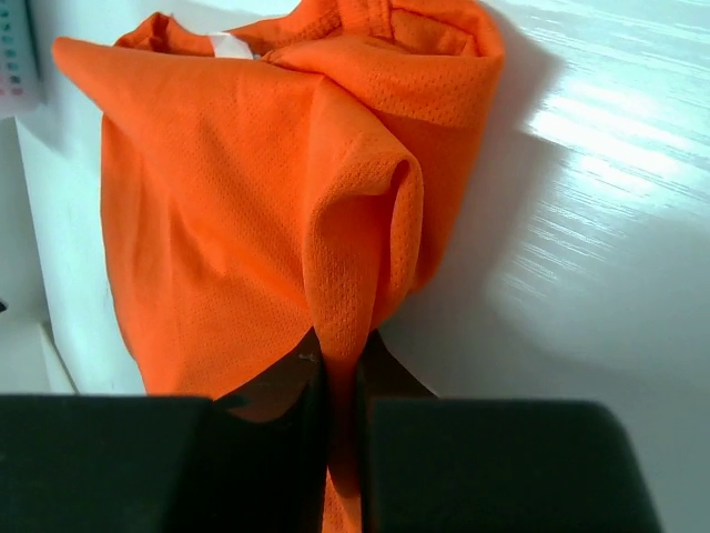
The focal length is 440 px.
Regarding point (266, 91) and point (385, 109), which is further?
point (266, 91)

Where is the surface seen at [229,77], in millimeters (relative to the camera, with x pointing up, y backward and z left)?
(58, -134, 42)

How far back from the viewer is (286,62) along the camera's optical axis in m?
0.130

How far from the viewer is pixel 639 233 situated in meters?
0.087

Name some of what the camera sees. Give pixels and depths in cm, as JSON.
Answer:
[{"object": "orange t-shirt", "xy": [222, 201], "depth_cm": 14.5}]

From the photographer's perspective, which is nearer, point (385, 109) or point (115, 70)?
point (385, 109)

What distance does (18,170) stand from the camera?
615 mm

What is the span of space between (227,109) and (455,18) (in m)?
0.072

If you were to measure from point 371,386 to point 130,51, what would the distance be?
15.8cm

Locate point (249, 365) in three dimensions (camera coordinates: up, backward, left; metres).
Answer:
(-0.037, -0.156, 0.042)

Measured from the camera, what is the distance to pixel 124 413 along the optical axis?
0.033 metres

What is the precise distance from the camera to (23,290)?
70.3 centimetres

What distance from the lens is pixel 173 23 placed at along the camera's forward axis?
0.648 ft

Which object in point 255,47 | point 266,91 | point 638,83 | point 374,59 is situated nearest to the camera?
point 638,83

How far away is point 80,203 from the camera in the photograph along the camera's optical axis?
402mm

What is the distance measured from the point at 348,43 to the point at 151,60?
0.083 m

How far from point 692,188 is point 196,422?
9.1 cm

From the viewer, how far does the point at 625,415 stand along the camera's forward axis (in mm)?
96
